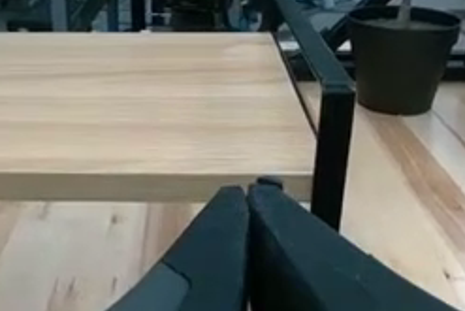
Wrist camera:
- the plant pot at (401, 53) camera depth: 0.621 m.
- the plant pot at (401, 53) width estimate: 0.094 m.
